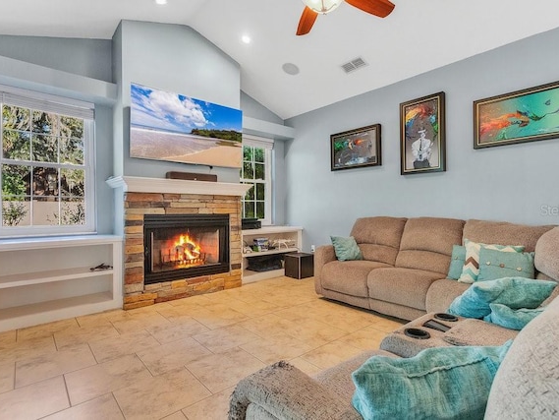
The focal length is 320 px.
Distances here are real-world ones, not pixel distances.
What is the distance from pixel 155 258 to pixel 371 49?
11.6 feet

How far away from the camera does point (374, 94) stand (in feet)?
13.9

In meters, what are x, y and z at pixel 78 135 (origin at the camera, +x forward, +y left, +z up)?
(3.84, 2.41, 0.90)

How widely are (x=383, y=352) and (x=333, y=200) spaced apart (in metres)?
3.54

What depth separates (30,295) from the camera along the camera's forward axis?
11.3ft

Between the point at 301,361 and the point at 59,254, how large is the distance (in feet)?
9.82

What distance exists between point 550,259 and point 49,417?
321cm

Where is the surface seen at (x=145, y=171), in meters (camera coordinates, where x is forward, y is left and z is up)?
(3.72, 1.56, 0.45)

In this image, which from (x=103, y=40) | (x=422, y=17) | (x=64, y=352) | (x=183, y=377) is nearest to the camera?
(x=183, y=377)

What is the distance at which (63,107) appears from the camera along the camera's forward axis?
144 inches

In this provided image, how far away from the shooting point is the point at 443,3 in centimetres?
289

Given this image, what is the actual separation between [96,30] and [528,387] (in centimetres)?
463

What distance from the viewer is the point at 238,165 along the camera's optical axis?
4.39 m

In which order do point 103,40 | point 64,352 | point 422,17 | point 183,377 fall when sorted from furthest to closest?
point 103,40, point 422,17, point 64,352, point 183,377

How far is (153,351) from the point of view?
8.09 feet

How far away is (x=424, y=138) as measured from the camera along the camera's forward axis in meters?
3.70

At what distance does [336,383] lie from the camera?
1.12m

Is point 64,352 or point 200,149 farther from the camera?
point 200,149

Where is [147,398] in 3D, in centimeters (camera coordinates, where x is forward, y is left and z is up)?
(186, 77, -110)

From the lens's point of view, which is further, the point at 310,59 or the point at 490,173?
the point at 310,59

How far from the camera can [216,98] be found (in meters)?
4.28

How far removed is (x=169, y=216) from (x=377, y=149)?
2809 millimetres
